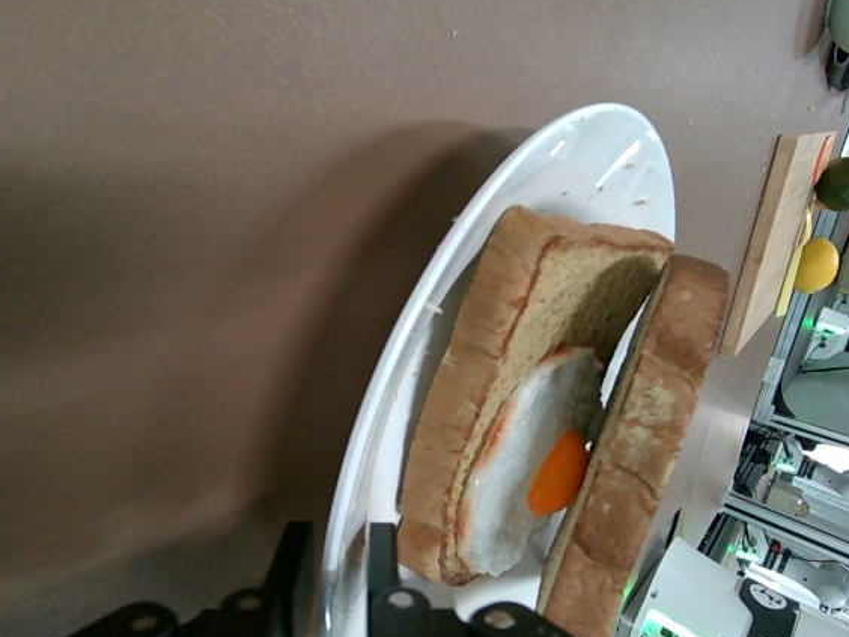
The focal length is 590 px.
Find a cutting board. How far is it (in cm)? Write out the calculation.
Position in the image: (786, 198)
Edges: (735, 353), (808, 135)
Span in pixels = √((808 − 735)² + (353 − 135)²) = 230 px
Physical span ≈ 24.6 cm
Depth = focal length × physical span ÷ span in pixels = 590 × 24.6 ÷ 230 = 63.1 cm
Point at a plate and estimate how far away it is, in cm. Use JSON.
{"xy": [595, 164], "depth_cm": 18.9}
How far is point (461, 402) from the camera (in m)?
0.168
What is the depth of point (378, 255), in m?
0.164
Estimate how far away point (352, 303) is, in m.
0.161
